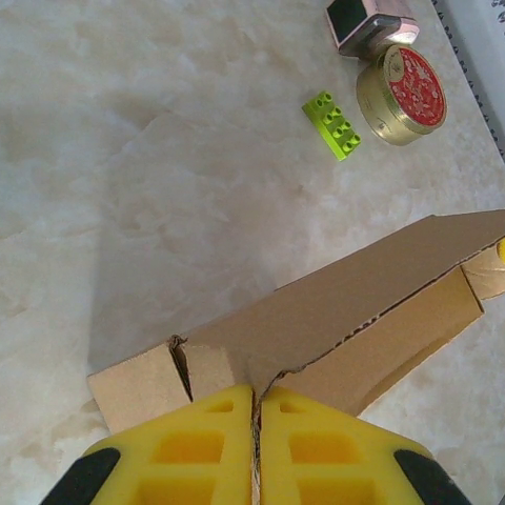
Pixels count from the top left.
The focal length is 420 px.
[request] Of the pale marbled table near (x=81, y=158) and the round tin, which one is farther from the camera?
[reply] I think the round tin.
[request] Please, the length of the green brick?
[reply] 6.1 centimeters.
[request] Say which is more distant from the camera: the small pink case or the box.
[reply] The more distant is the small pink case.
